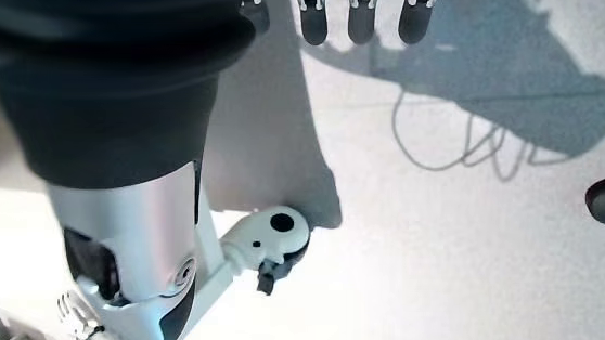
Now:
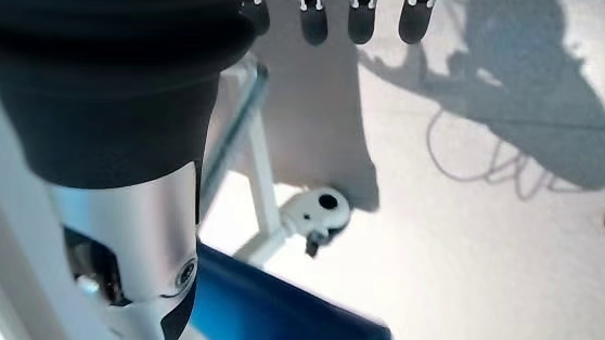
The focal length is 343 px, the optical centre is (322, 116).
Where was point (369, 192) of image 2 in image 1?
[328, 204]
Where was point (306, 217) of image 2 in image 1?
[255, 244]
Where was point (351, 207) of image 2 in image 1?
[310, 224]
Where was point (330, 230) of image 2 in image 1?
[286, 255]
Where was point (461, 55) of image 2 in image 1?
hidden
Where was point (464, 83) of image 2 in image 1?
[421, 63]
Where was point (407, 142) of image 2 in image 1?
[364, 138]
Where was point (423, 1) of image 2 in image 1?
on the gripper
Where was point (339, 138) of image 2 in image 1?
[288, 144]
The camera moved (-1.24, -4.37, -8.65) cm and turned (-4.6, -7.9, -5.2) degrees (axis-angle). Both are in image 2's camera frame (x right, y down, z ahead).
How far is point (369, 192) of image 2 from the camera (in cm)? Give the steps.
Same point in image 1: (328, 204)
Lens distortion: small
Corrected for the turn = (328, 204) rotated by (4.6, 7.9, 5.2) degrees = (368, 178)
Disparity in y = 178 - 192 = -14 px
Pixels from centre = 178 - 116 = 62 px
Depth = (focal length * move down - pixels from centre * move ahead) / disparity = (343 * (-4.37) - 62 * (-8.65)) / (-14) = (-1498.91 - (-536.3)) / (-14) = -962.61 / (-14) = 68.8 cm
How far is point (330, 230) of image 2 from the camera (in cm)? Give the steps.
Same point in image 1: (286, 255)
Lens distortion: small
Corrected for the turn = (286, 255) rotated by (4.6, 7.9, 5.2) degrees = (323, 221)
Disparity in y = 221 - 230 = -9 px, too small to triangulate
Depth by eye ≈ 65.0 cm
